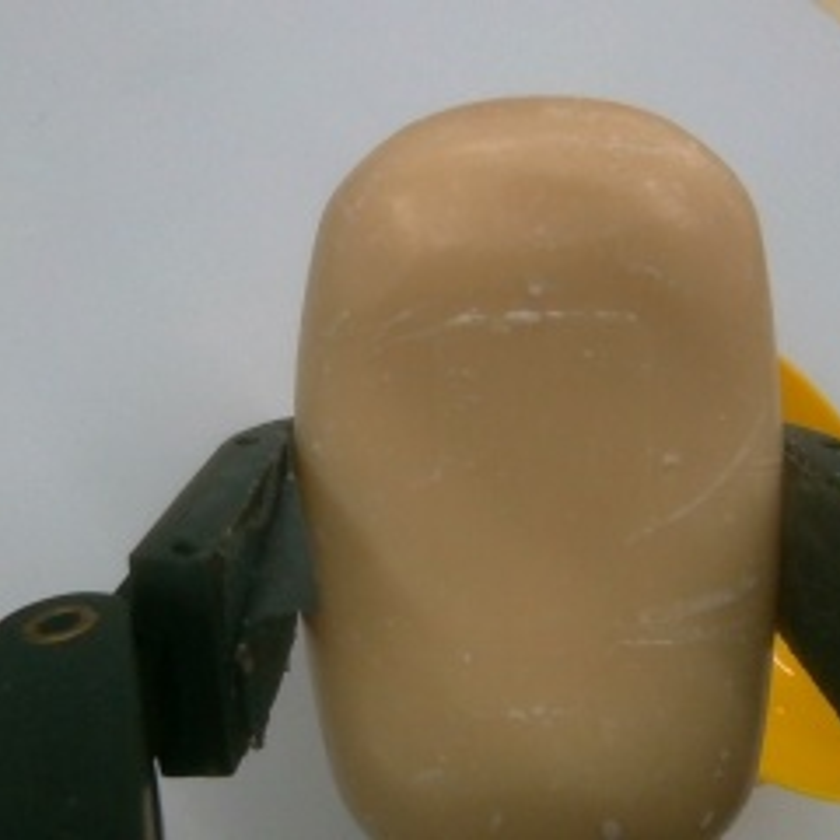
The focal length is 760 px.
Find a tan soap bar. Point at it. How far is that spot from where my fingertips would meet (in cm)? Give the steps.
Where the fingertips would meet: at (517, 463), depth ≈ 11.2 cm
Tan soap bar: at (537, 428), depth ≈ 8.0 cm
Ahead = object depth - fingertip depth = 8.0 - 11.2 = -3.2 cm
Right of the fingertips ≈ 0.0 cm
Down from the fingertips ≈ -0.6 cm
Straight-line distance = √(ahead² + right² + down²) = √((-3.2)² + 0.0² + (-0.6)²) = 3.3 cm
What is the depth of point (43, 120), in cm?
23.2
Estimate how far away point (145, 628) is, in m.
0.067
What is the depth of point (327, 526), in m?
0.086
